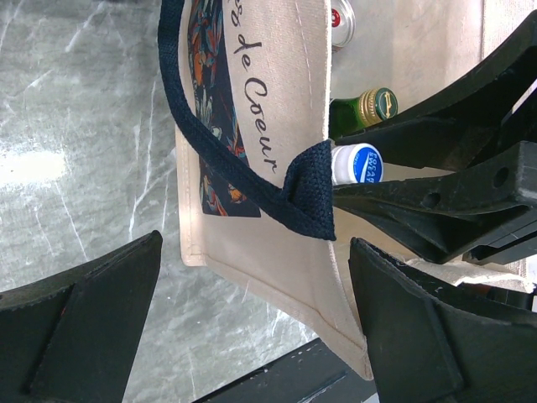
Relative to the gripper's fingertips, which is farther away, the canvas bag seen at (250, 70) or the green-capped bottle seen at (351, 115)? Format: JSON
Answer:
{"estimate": "green-capped bottle"}
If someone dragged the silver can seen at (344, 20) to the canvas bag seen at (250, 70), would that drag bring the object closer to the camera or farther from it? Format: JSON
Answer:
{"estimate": "closer"}
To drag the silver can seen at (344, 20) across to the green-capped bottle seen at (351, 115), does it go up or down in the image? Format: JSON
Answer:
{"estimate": "down"}
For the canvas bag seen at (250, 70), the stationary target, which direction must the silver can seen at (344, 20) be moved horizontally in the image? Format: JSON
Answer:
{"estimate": "left"}
